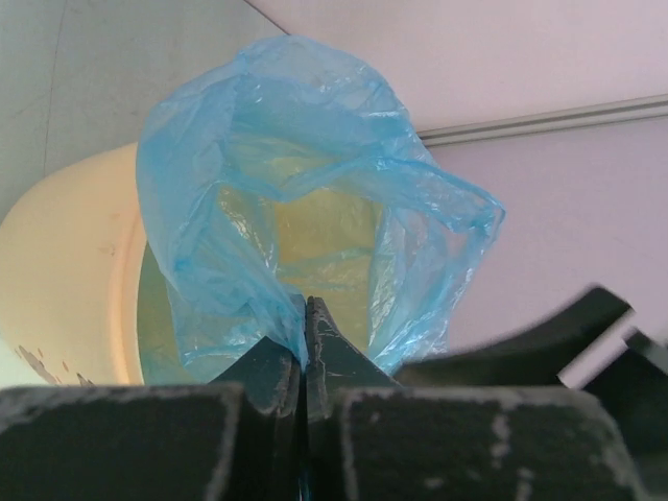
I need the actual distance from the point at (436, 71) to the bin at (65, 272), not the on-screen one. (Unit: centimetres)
64.4 cm
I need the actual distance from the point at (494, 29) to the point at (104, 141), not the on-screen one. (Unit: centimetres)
50.0 cm
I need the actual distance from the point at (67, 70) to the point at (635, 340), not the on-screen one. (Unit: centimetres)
46.6 cm
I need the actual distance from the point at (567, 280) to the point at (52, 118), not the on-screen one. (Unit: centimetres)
79.5 cm
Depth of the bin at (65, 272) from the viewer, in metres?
0.230 m
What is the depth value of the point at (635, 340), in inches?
8.9 in
